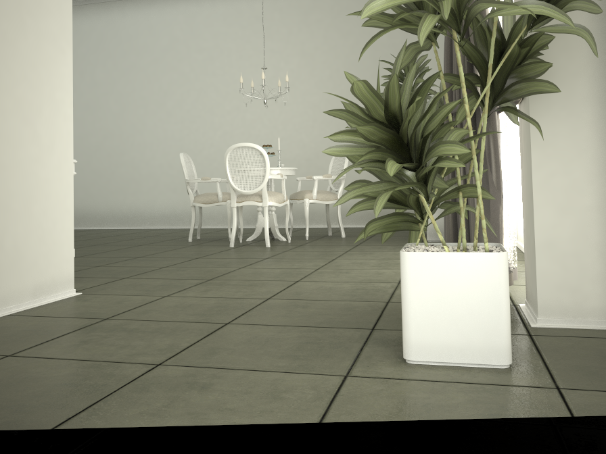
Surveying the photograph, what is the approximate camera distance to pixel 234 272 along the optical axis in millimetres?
4211

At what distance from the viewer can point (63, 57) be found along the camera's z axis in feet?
10.7

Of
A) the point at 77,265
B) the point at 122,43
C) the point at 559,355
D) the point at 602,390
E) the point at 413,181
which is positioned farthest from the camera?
the point at 122,43

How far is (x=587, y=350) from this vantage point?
2.08 metres

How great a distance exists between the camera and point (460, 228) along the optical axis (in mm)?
2066

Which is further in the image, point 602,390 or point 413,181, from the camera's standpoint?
point 413,181

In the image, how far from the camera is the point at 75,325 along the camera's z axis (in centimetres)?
261

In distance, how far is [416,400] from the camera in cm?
163

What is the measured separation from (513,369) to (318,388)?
2.01 ft

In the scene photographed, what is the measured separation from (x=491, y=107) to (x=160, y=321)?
1639 millimetres

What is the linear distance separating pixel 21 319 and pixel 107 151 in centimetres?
774

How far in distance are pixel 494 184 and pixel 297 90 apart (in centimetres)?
665

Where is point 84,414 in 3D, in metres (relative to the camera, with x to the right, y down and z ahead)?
(-0.56, 0.47, 1.56)

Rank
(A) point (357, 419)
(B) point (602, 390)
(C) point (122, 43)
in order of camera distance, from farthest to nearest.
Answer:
1. (C) point (122, 43)
2. (B) point (602, 390)
3. (A) point (357, 419)

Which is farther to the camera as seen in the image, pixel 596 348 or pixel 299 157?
pixel 299 157

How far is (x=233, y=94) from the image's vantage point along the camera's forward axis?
9.40 m

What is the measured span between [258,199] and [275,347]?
13.1ft

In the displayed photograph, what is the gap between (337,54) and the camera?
353 inches

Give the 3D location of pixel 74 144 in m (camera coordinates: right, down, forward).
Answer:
(-3.97, -1.42, 10.16)

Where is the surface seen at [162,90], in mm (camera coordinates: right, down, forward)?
(-2333, -2268, 9696)

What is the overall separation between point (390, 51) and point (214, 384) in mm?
7792

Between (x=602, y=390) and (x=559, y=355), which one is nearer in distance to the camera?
(x=602, y=390)

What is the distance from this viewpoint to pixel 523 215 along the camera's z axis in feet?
9.08
